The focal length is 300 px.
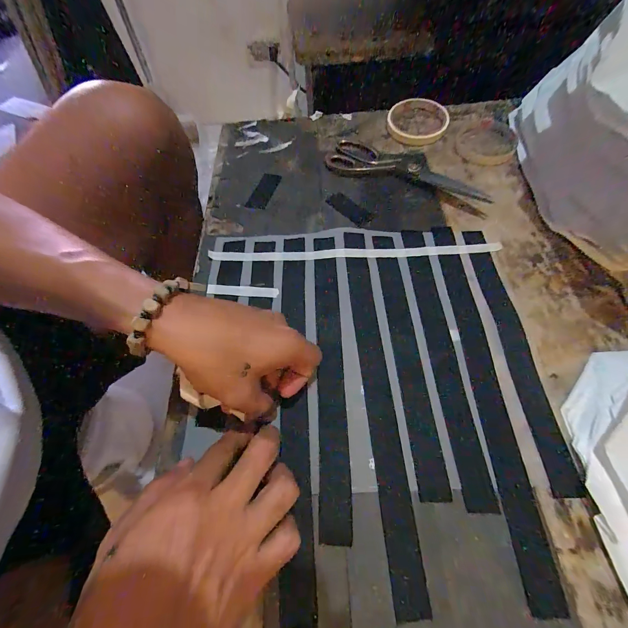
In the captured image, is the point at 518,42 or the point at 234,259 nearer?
the point at 234,259

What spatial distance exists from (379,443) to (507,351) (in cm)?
15.7

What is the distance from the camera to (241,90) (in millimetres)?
905

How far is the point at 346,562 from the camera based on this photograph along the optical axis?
0.735 ft

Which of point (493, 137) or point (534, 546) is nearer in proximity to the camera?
point (534, 546)

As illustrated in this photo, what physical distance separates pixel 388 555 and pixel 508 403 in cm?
16.3

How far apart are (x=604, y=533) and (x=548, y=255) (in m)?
0.27

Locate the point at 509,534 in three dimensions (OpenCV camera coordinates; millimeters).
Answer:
(147, 166, 229)

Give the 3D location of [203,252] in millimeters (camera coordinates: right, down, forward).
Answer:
(-128, -72, 353)

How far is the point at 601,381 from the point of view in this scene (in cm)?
27.3

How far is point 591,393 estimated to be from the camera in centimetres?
27.0

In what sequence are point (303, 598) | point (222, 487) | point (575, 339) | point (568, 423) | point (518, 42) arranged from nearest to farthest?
point (222, 487), point (303, 598), point (568, 423), point (575, 339), point (518, 42)

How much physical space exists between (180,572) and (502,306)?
347 millimetres

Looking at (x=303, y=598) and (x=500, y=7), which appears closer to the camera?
(x=303, y=598)

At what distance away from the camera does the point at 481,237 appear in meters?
0.37

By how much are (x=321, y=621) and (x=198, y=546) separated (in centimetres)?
11.2

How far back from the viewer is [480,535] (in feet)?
0.75

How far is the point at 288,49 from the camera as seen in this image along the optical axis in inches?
28.92

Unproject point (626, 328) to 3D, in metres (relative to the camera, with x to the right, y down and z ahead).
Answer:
(0.315, 0.015, 0.306)

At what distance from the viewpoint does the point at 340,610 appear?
8.35 inches

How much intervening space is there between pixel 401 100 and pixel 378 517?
1.834 feet

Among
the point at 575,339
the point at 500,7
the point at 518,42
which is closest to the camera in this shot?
the point at 575,339

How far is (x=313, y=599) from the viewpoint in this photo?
0.21 meters
